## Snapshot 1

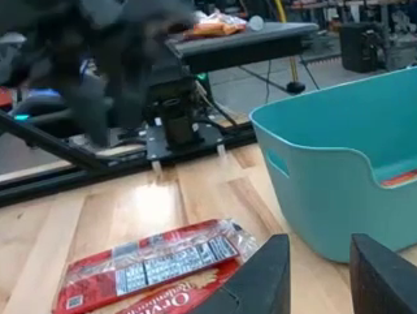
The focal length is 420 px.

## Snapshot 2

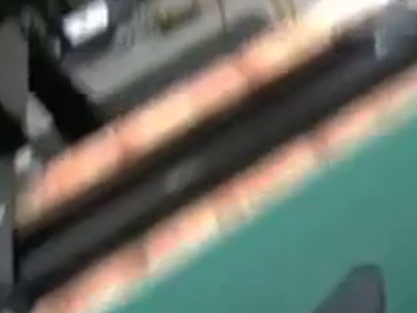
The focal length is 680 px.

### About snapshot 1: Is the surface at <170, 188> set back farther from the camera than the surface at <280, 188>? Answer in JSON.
{"value": true}

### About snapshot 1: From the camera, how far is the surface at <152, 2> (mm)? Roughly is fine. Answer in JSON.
{"value_mm": 319}

